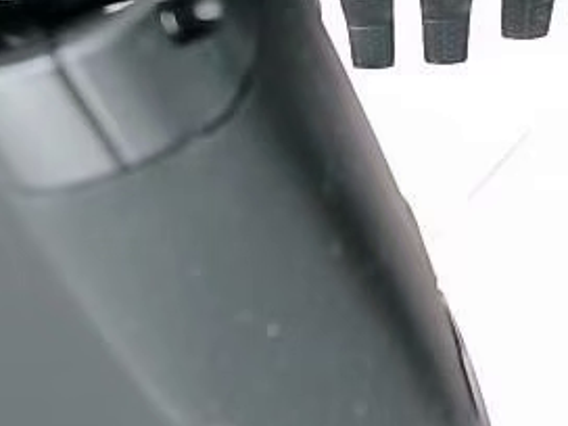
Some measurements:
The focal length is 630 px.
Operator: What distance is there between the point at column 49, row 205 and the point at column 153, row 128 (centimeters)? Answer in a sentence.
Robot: The point at column 153, row 128 lies at a distance from the point at column 49, row 205 of about 1.3cm.
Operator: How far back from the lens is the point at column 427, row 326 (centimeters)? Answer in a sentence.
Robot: From the lens, the point at column 427, row 326 is about 8.5cm away.
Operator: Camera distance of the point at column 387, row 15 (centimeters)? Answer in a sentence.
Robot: The distance from the camera to the point at column 387, row 15 is 15.3cm.
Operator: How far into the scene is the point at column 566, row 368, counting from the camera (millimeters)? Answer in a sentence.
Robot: The point at column 566, row 368 is at a depth of 581mm.
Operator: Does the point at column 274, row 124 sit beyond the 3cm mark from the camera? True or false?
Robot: true
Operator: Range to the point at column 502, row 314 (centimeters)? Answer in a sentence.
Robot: Measured from the camera, the point at column 502, row 314 is 60.9cm away.
